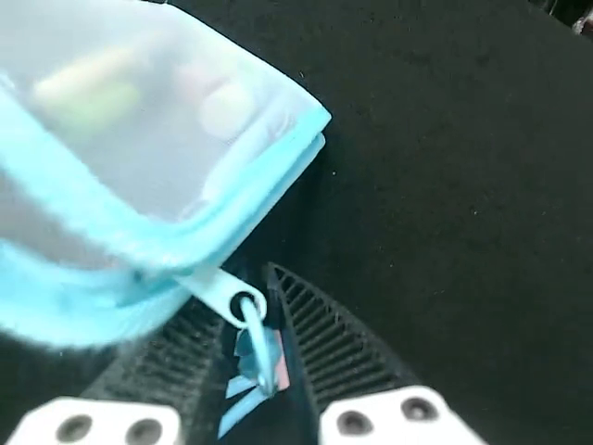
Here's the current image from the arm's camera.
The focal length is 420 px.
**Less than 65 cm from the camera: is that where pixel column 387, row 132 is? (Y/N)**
Y

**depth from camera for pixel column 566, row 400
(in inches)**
about 8.8 in

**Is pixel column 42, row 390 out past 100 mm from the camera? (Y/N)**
Y

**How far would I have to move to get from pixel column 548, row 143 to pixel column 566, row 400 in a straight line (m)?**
about 0.163 m

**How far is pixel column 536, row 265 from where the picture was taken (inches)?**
about 9.9 in

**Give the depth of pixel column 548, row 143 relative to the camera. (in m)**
about 0.285 m

